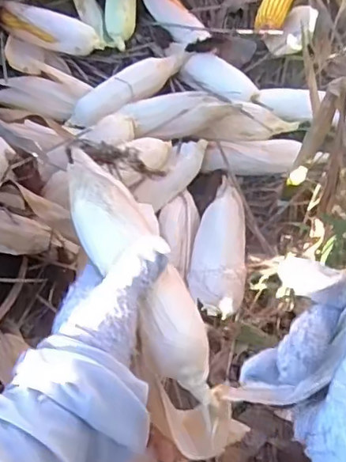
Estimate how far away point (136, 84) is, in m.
0.903
